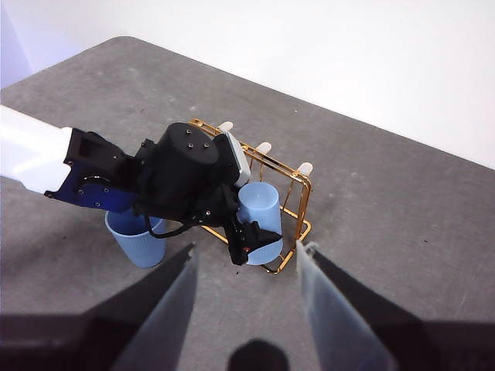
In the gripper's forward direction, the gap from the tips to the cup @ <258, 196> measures 23.7 centimetres.
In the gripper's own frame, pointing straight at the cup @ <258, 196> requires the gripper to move down.
